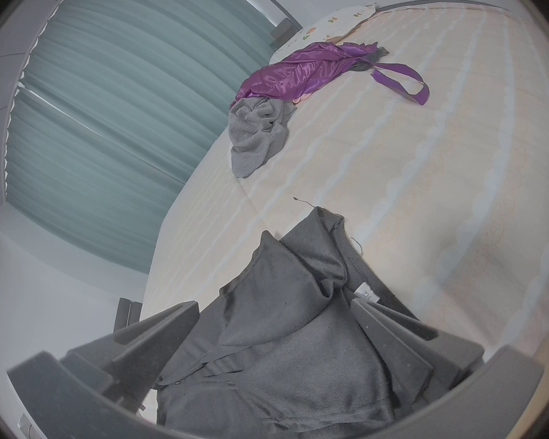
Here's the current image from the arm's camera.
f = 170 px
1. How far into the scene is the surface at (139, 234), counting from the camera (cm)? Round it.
Looks like 175 centimeters.
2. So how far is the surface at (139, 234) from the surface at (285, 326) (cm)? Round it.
I get 235 centimeters.
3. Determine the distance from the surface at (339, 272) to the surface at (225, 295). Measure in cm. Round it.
18 centimeters
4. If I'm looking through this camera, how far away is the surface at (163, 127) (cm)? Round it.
Close to 121 centimeters.
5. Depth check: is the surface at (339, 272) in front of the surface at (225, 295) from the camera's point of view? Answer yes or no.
Yes
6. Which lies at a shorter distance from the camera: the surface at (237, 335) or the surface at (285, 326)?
The nearer one is the surface at (285, 326).
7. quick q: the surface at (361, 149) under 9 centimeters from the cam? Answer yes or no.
No
